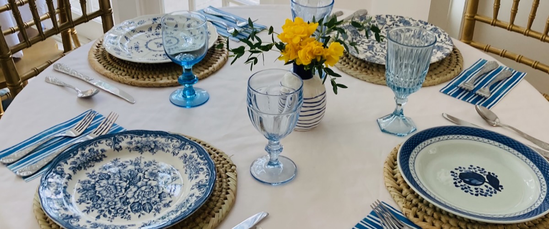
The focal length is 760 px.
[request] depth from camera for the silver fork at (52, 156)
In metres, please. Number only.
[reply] 1.287
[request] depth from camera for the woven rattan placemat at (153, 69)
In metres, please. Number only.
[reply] 1.552
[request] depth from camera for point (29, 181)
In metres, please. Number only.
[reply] 1.236
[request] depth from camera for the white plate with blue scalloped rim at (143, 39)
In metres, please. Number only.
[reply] 1.659
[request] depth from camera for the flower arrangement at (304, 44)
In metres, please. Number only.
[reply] 1.269
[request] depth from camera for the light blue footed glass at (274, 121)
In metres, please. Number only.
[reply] 1.202
